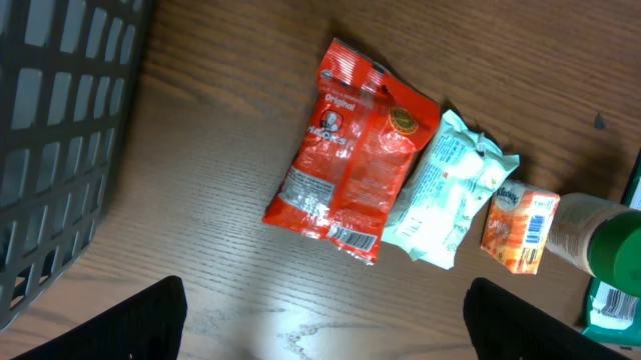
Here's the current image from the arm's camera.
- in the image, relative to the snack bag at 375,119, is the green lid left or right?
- Right.
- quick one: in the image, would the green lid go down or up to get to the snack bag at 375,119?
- Up.
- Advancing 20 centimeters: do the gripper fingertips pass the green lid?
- Yes.
